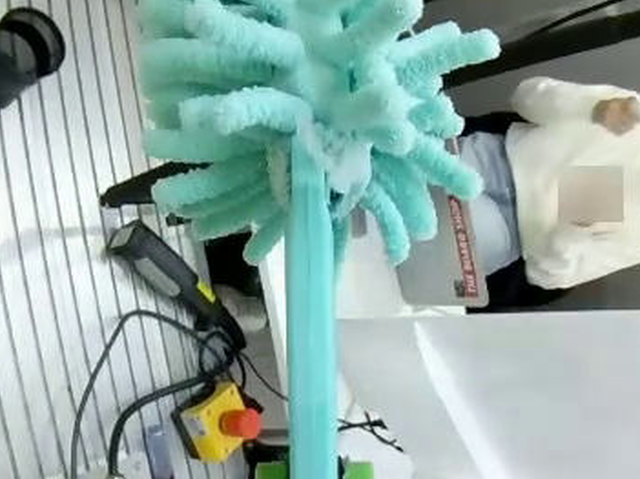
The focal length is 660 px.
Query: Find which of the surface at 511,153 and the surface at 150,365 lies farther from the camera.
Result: The surface at 511,153
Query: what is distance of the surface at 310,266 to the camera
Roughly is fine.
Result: 14 centimeters
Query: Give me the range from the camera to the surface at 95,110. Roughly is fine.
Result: 79 centimeters
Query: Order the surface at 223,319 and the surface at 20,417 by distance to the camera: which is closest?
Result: The surface at 20,417
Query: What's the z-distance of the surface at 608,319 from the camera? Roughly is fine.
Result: 54 centimeters
